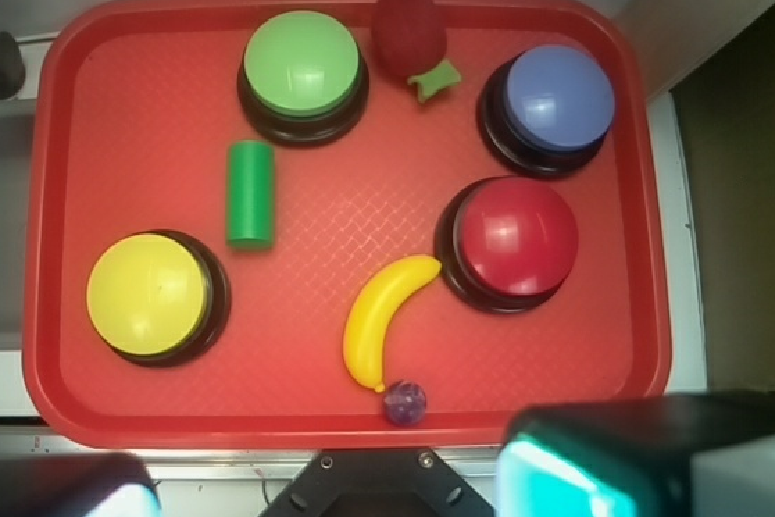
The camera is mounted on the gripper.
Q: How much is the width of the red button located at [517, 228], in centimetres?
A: 7.3 centimetres
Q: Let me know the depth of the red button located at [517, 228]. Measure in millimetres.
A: 265 millimetres
